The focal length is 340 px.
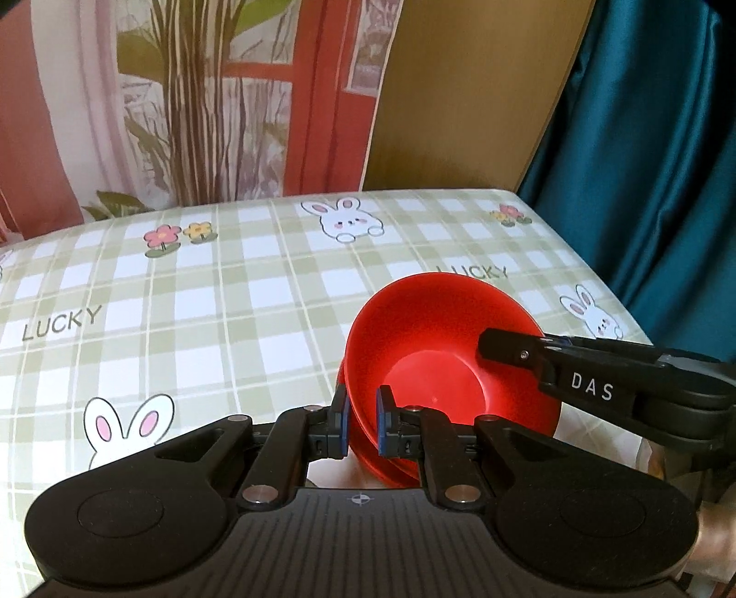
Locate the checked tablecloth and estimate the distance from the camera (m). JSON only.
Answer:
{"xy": [221, 294], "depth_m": 0.260}

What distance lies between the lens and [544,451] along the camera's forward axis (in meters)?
0.071

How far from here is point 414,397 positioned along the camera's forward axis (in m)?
0.184

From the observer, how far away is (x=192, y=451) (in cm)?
7.3

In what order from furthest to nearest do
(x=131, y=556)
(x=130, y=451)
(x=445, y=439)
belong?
(x=130, y=451) → (x=445, y=439) → (x=131, y=556)

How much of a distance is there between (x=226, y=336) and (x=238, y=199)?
9.20 inches

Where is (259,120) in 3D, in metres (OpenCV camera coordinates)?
(-0.109, -0.200, 0.319)

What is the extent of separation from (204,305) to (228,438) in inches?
7.73

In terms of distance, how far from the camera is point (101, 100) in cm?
21.9

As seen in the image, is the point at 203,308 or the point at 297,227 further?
the point at 297,227

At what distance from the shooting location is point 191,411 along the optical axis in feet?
0.631

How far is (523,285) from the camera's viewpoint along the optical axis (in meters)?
0.336

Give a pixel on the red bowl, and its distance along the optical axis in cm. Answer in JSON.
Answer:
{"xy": [441, 368], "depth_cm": 19.7}

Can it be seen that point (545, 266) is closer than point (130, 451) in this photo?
No

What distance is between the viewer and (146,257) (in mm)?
272

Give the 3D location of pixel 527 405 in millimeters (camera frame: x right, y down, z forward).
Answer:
(91, 54, 165)

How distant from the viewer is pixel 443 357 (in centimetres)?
20.0

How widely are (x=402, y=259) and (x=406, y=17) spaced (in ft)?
0.895

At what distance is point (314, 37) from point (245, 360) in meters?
0.310
